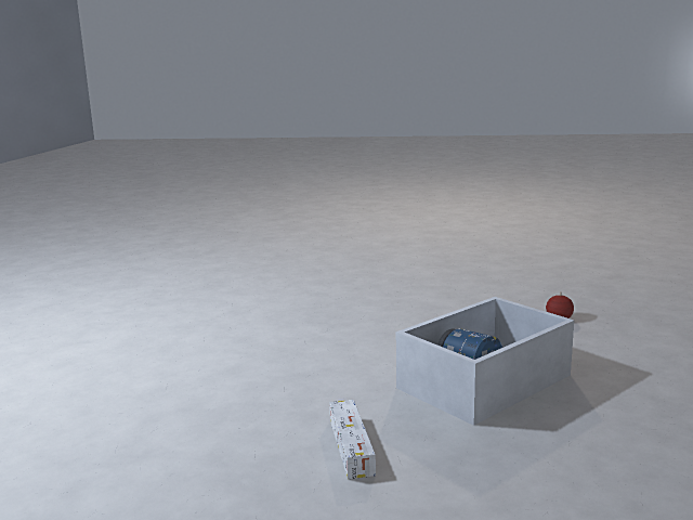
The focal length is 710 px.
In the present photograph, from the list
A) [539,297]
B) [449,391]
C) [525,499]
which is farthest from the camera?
[539,297]

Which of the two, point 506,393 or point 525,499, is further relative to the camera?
point 506,393

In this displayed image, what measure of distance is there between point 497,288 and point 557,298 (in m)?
0.28

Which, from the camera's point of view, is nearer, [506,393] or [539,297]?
[506,393]

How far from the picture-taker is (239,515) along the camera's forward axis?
103.0 centimetres

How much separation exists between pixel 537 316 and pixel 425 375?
0.974ft

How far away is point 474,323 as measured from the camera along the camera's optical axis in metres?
1.51

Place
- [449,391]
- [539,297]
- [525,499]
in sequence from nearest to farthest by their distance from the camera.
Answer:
1. [525,499]
2. [449,391]
3. [539,297]

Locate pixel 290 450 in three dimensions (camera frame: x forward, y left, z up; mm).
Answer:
(1195, 94, -321)

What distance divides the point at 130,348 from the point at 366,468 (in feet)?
2.49

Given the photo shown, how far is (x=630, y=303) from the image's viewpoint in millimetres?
1827

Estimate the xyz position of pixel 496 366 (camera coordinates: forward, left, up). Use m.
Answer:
(1.263, -0.269, -0.191)

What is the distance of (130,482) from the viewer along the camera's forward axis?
44.01 inches

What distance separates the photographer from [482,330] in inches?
60.20

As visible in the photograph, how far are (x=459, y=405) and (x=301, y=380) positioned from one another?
345mm

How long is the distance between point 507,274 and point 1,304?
1.43 meters

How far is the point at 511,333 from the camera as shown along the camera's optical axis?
1521 millimetres

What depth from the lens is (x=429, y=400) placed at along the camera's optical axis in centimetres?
133.4

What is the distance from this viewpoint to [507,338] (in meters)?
1.53

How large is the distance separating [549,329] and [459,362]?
224 mm

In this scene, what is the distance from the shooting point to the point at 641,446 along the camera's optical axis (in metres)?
1.17

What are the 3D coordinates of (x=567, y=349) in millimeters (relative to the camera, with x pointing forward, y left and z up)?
(1410, -444, -179)
